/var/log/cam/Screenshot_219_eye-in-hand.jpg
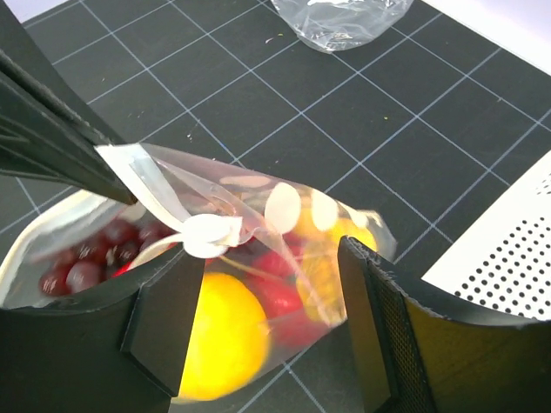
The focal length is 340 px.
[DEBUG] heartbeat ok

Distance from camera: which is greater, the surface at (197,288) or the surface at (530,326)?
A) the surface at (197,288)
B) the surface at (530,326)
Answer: A) the surface at (197,288)
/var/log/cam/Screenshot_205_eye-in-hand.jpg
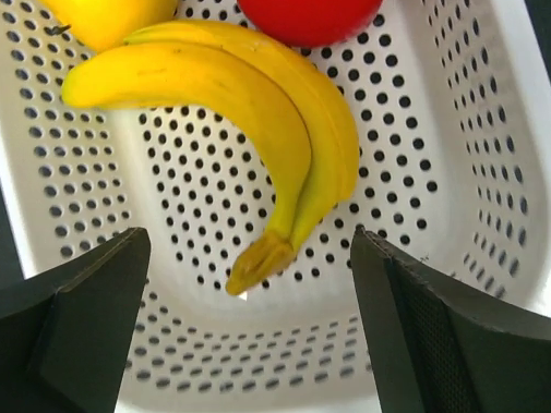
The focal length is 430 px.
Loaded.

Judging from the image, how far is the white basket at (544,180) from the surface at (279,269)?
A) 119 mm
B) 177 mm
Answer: A) 119 mm
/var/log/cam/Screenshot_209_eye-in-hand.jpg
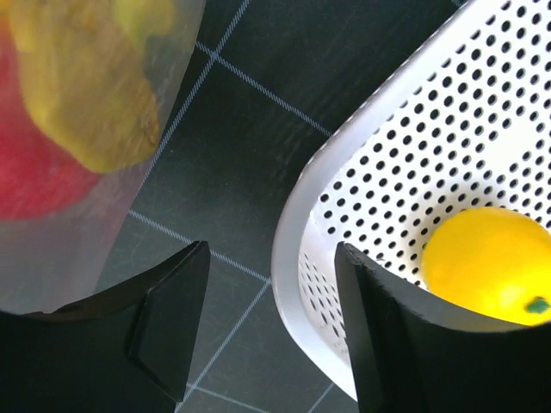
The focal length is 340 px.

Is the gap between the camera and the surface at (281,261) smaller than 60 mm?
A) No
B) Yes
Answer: A) No
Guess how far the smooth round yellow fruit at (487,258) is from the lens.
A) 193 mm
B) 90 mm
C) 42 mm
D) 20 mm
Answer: A) 193 mm
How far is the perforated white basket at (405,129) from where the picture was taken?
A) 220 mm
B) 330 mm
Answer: A) 220 mm
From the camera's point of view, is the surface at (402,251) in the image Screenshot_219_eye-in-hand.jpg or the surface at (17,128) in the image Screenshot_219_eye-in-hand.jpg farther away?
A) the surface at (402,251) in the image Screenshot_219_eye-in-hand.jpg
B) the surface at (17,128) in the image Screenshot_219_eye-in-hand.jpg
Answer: A) the surface at (402,251) in the image Screenshot_219_eye-in-hand.jpg
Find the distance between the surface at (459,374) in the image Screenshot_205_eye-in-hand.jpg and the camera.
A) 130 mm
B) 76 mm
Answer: B) 76 mm
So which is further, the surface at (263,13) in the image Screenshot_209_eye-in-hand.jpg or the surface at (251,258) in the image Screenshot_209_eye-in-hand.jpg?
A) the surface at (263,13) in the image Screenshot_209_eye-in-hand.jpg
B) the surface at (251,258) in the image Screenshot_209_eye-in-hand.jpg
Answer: B) the surface at (251,258) in the image Screenshot_209_eye-in-hand.jpg
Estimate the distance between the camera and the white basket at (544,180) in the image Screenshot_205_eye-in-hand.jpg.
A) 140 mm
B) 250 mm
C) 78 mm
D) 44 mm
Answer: A) 140 mm
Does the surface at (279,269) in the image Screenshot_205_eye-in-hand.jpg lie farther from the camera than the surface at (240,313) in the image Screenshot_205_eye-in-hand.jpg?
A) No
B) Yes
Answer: A) No
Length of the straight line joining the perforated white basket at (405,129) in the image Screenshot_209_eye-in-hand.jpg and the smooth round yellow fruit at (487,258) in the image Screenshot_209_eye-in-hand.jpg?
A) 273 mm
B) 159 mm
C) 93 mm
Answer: C) 93 mm
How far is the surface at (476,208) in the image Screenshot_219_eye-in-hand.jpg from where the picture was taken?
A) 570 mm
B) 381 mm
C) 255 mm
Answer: B) 381 mm
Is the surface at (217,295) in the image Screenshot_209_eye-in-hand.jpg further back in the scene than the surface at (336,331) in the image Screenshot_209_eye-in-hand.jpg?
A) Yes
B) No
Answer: A) Yes
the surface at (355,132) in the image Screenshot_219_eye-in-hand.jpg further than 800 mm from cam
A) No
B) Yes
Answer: A) No
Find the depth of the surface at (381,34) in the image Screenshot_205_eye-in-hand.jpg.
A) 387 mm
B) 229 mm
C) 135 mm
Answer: B) 229 mm
